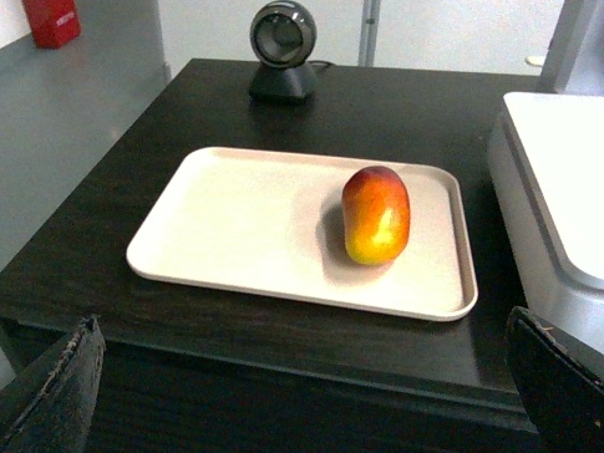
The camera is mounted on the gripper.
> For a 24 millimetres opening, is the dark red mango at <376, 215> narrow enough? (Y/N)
N.
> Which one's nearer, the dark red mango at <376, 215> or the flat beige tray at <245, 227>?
I'd say the dark red mango.
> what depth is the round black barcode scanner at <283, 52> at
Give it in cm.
Close to 69.9 centimetres.
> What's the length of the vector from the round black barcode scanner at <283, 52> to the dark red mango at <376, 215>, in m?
approx 0.362 metres
